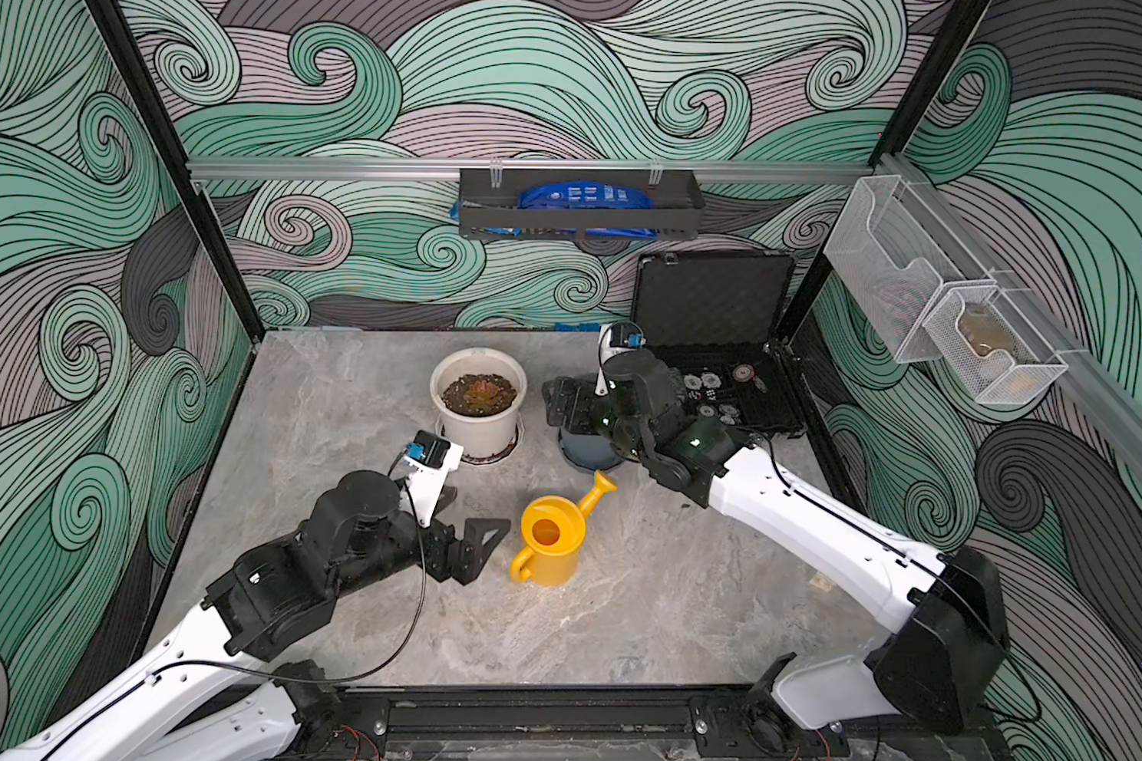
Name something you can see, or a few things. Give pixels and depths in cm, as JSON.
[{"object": "red-green succulent in white pot", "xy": [473, 394], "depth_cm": 97.9}]
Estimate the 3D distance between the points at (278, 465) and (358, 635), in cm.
34.9
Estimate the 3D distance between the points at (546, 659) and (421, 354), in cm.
64.3
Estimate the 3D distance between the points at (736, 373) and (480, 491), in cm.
57.8
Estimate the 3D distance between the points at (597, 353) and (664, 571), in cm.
42.4
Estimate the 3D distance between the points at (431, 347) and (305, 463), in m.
0.358
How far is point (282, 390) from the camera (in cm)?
113.6
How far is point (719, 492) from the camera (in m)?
0.531
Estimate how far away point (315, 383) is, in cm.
114.0
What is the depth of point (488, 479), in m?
0.991
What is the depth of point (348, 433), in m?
1.064
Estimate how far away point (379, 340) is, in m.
1.225
